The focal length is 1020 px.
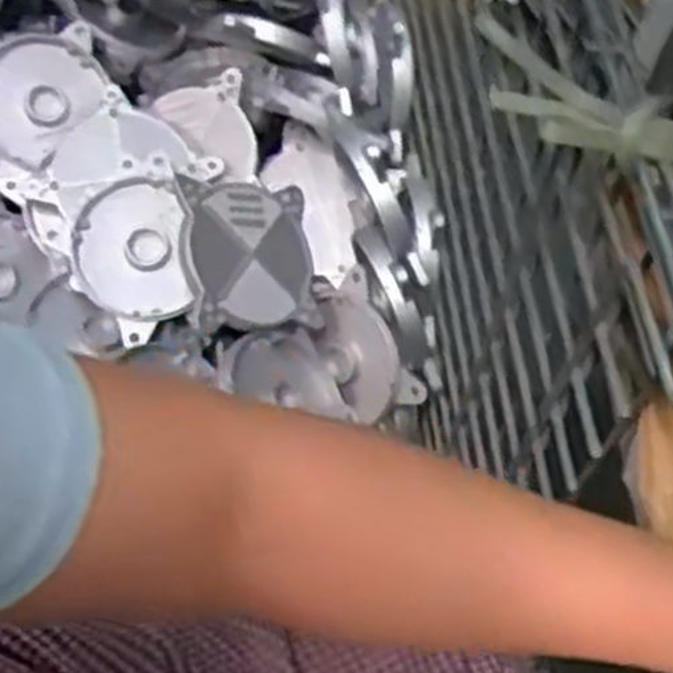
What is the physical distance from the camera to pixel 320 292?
1.018 m

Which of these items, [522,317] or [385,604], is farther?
[522,317]

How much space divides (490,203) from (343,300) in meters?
0.258

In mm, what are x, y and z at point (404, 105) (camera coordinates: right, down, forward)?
(67, -228, 1028)

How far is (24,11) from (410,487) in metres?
0.910

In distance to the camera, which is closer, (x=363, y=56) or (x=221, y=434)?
(x=221, y=434)

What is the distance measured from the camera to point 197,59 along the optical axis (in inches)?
43.87

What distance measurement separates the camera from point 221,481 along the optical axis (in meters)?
0.349

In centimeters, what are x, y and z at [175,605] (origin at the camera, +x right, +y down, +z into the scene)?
(-5.6, 9.5, 35.6)

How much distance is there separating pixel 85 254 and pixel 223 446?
2.086ft

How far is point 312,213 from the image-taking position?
1047 mm

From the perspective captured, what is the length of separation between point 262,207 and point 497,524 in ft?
2.115

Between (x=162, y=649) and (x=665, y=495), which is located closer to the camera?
(x=665, y=495)

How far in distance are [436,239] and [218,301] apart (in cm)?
20.6

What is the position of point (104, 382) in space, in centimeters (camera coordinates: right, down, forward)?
(-7.9, 1.6, 34.6)

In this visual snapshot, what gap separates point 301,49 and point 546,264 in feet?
1.751

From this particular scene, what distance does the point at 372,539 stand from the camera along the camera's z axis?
14.36 inches

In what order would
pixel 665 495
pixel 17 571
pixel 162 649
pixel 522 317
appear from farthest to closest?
pixel 522 317
pixel 162 649
pixel 665 495
pixel 17 571

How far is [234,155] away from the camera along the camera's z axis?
3.366 ft

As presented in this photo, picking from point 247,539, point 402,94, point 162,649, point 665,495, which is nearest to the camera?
point 247,539

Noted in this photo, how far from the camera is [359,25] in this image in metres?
1.047

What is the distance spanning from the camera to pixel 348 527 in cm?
36.3

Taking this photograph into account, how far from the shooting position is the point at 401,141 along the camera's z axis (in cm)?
103.5
